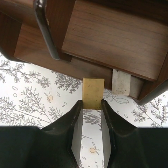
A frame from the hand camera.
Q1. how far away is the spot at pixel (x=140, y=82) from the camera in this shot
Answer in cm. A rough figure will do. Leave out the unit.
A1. 15

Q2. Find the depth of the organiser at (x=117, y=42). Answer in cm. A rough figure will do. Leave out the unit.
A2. 12

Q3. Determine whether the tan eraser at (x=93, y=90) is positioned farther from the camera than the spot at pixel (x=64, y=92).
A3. nope

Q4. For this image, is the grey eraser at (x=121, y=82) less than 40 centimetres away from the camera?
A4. yep

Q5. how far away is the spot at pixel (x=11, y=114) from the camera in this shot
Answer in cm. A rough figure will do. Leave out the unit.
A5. 24

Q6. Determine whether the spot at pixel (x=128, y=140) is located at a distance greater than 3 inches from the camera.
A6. nope

